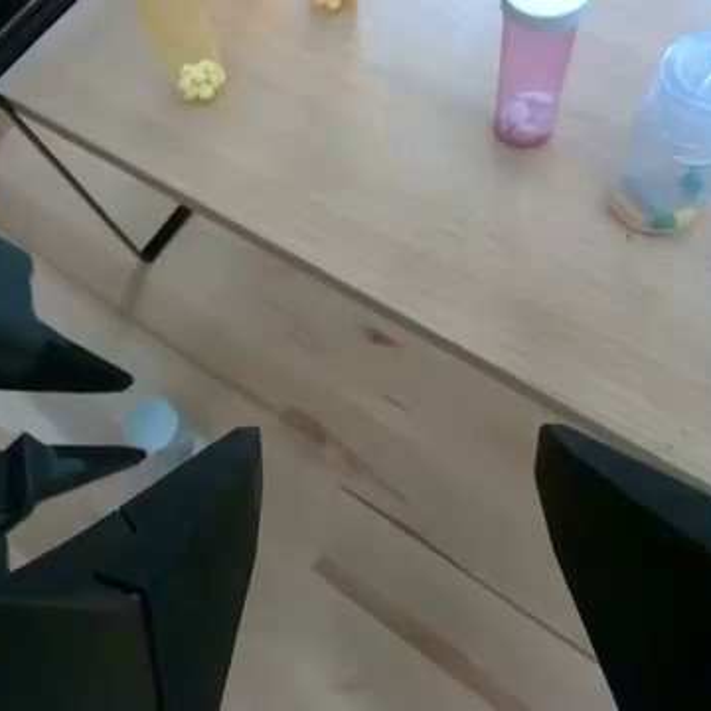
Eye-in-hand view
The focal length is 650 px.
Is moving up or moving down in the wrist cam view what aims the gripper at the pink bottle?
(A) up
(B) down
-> (A)
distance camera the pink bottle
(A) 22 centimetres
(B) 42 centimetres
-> (A)
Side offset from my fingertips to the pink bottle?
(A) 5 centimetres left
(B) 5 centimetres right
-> (B)
